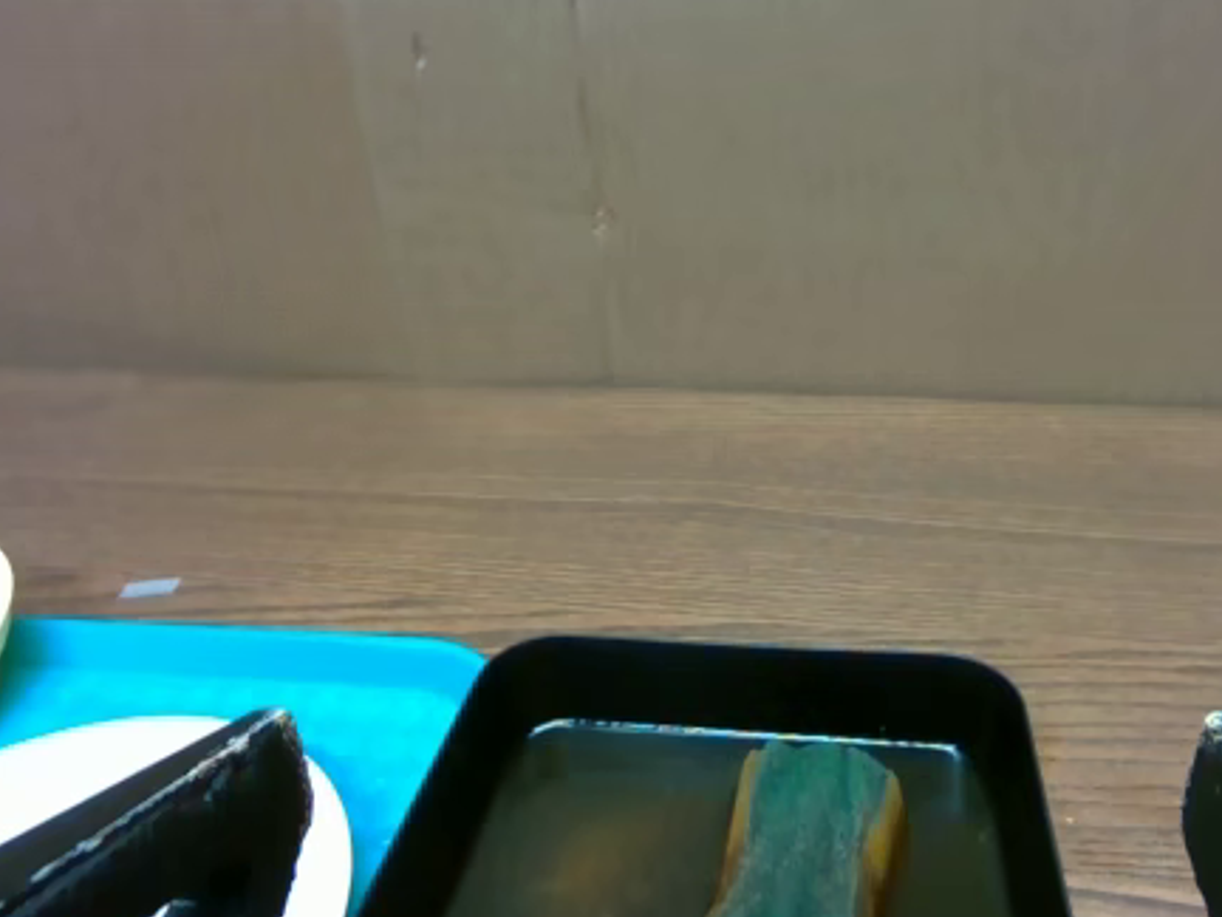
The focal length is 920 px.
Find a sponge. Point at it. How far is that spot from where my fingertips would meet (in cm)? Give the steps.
Where the fingertips would meet: at (739, 761), depth ≈ 9.5 cm
Sponge: at (816, 813), depth ≈ 27.6 cm
Ahead = object depth - fingertip depth = 27.6 - 9.5 = 18.1 cm
Right of the fingertips ≈ 2.3 cm
Down from the fingertips ≈ 8.2 cm
Straight-line distance = sqrt(ahead^2 + right^2 + down^2) = sqrt(18.1^2 + 2.3^2 + 8.2^2) = 20.0 cm
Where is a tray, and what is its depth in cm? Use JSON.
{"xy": [569, 813], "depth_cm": 31.0}
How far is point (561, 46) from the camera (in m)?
0.55
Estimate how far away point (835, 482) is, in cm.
52.3
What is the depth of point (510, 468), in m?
0.55
